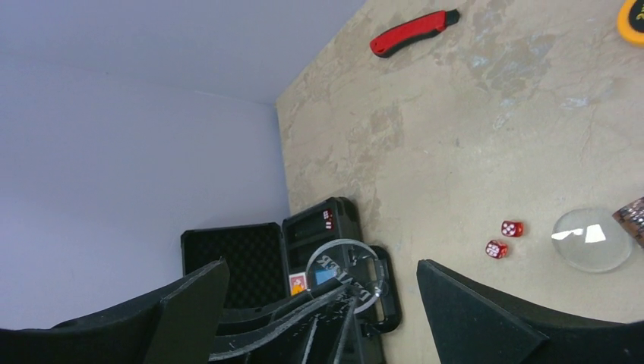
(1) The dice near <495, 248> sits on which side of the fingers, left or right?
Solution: right
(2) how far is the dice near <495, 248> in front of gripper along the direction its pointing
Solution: 6.1 inches
